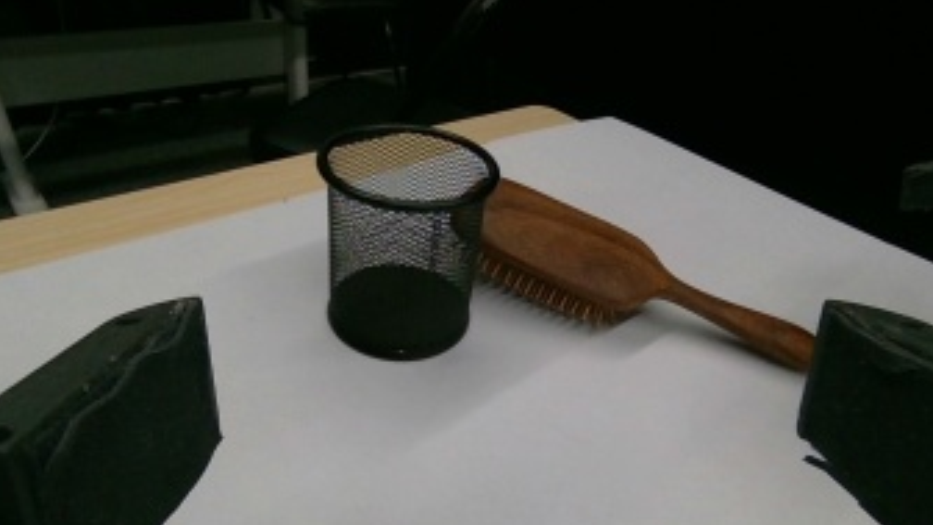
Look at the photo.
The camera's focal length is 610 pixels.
Question: If a sheet were pulled sideways across the picture so it covered the wooden brush near (562, 256) before the cup near (409, 173), which side would it come from, right or left?
Answer: right

Question: Rotating the picture 90 degrees counterclockwise, which would sit farther left, the cup near (409, 173) or the wooden brush near (562, 256)?
Answer: the cup

Question: Starting a slow upward pan at the bottom of the picture, which would a viewer see before the other: the cup near (409, 173) or the brush handle near (773, 337)?
Answer: the brush handle

Question: From the camera's view, which way should the brush handle near (773, 337) be slid if it is meant to get closer to the cup near (409, 173) sideways: left or right?
Answer: left

